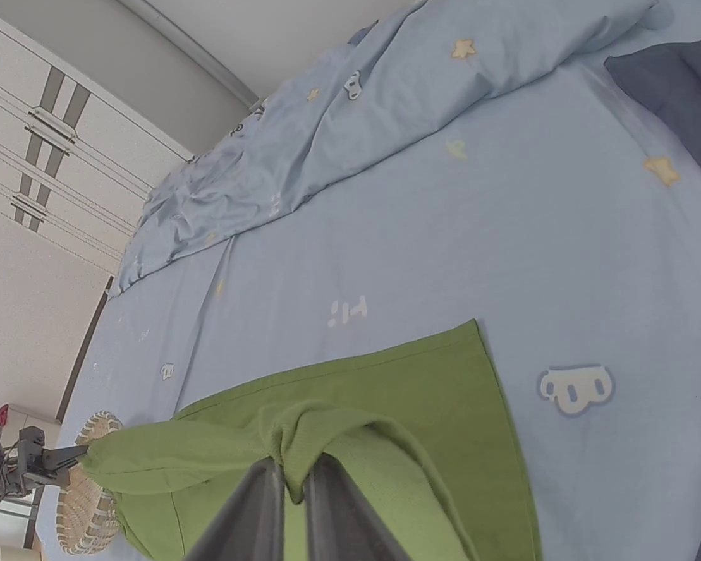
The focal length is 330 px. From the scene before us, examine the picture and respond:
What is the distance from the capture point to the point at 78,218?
1.466 m

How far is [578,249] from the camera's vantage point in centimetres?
25.0

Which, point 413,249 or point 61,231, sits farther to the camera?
point 61,231

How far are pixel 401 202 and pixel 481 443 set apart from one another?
0.276 metres

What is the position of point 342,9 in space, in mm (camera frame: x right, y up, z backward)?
(17, 1072, -1093)

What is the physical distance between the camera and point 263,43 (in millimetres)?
1217

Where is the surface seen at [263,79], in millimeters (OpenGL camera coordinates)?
(-378, 956, -1374)

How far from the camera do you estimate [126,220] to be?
1.488 m

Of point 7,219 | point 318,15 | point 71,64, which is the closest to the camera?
point 71,64

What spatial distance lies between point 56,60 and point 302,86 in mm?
963

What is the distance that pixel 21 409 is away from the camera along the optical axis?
1.863 metres

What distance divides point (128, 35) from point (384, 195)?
1394 millimetres

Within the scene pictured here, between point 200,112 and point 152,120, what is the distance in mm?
256

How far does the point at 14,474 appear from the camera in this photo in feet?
0.839

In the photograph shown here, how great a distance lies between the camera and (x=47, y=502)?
61.3cm

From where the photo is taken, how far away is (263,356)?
0.403 m

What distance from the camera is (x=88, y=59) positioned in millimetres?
792

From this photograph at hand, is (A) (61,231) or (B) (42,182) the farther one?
(A) (61,231)

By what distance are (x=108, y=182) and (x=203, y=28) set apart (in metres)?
0.832

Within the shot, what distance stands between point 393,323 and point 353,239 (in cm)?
13.5

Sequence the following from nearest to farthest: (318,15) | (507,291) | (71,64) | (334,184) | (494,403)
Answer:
(494,403), (507,291), (334,184), (71,64), (318,15)

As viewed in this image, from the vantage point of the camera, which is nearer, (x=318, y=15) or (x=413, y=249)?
(x=413, y=249)

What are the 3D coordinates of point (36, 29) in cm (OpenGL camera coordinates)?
(-101.8, 90.3, -61.9)
